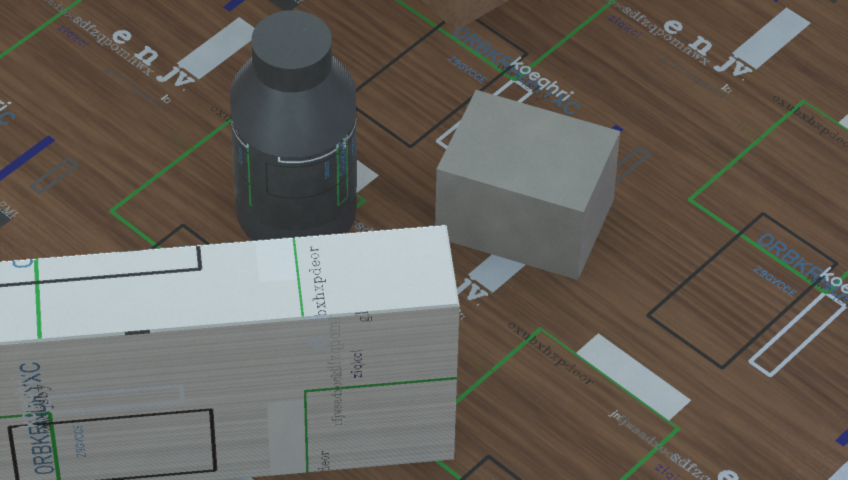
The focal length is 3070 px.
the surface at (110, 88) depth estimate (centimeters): 126
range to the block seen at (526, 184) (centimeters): 117
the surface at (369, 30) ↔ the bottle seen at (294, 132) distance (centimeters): 14
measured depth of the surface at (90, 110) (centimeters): 125
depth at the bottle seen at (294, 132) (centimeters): 115
